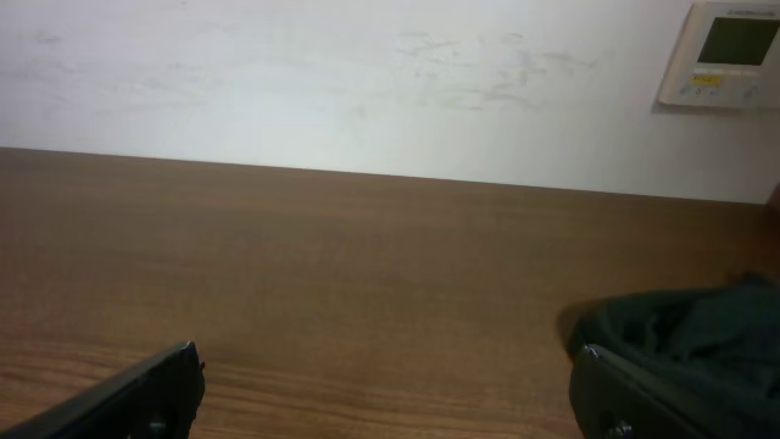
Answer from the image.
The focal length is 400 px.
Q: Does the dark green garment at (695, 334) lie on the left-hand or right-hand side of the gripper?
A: Right.
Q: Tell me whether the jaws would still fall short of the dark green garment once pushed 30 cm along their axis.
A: No.
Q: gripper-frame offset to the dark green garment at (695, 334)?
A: 23.0 cm to the right, 13.0 cm down, 16.0 cm forward.
